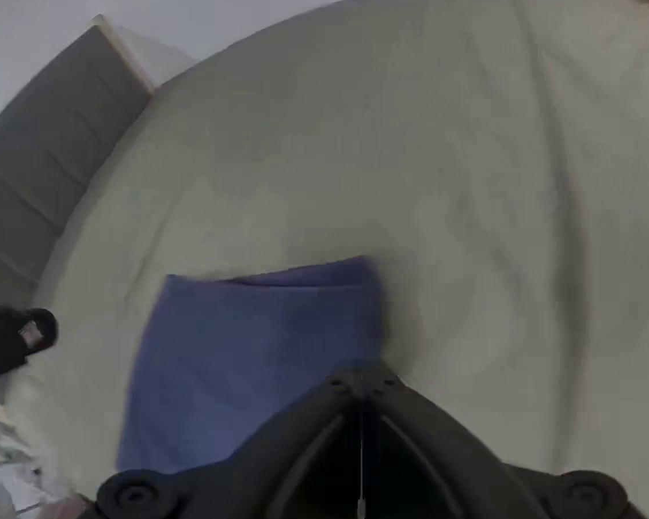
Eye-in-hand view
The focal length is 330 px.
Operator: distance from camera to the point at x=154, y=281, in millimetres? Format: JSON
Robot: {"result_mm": 377}
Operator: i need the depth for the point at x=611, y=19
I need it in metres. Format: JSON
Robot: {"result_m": 0.282}
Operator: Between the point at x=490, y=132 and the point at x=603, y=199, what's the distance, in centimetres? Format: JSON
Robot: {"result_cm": 12.7}
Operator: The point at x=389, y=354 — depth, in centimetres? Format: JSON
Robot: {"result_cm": 21.5}
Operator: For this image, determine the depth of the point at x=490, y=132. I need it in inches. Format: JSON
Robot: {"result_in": 10.7}
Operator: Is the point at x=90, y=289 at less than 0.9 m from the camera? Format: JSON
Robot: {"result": true}
